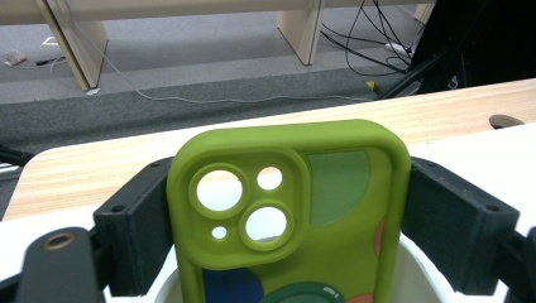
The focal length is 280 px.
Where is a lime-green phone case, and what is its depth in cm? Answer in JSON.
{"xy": [287, 192], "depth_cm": 8.3}
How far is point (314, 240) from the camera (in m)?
0.091
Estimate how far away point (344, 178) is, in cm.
8.4
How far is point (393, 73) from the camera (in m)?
1.645
